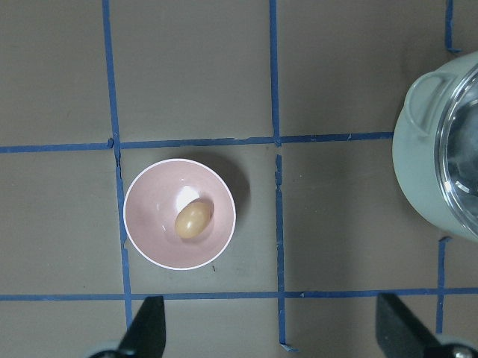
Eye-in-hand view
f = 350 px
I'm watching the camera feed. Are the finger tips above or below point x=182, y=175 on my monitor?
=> below
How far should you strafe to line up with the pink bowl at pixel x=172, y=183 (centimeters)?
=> 11.5 cm left
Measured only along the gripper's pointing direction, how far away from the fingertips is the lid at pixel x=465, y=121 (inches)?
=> 11.8 in
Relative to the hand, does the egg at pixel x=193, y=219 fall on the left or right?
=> left
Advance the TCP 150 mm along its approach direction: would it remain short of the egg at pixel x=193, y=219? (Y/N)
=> Y
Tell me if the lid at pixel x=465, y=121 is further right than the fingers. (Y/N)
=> Y
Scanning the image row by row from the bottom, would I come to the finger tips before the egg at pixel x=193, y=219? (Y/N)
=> Y
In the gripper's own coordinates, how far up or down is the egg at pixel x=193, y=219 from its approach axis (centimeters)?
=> 3.6 cm down
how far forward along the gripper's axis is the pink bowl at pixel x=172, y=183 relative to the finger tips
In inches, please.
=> 13.6 in
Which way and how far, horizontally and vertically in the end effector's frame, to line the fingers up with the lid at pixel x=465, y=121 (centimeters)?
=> 27.4 cm right, then 10.1 cm up
